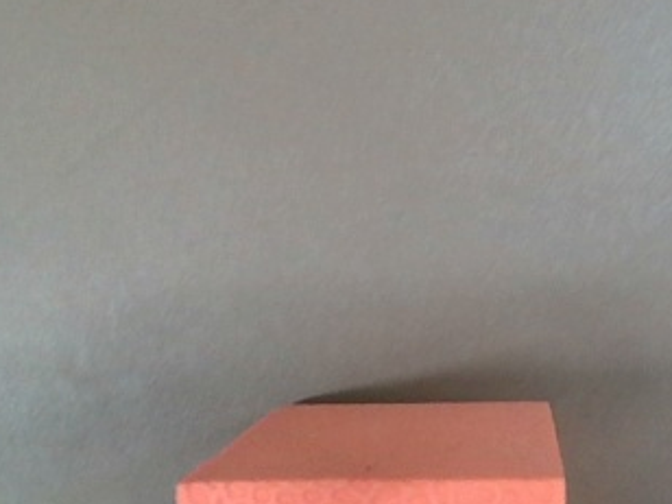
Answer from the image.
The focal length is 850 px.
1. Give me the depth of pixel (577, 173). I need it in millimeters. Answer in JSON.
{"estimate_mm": 176}
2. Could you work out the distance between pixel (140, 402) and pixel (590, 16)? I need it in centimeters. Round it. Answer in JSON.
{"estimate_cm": 13}
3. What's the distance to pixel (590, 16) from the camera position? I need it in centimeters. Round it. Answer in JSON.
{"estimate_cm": 18}
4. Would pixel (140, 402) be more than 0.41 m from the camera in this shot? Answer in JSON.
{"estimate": false}
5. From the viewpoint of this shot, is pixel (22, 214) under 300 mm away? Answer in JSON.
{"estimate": true}
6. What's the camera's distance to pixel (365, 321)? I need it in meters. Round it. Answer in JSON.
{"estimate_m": 0.19}
